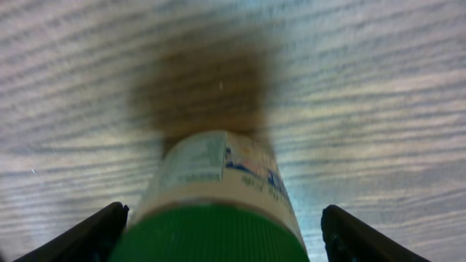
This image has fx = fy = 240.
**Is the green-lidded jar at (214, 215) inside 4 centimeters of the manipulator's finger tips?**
yes

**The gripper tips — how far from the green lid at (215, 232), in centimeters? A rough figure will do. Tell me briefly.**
Measured from the fingertips, the green lid at (215, 232) is 3 centimeters away.

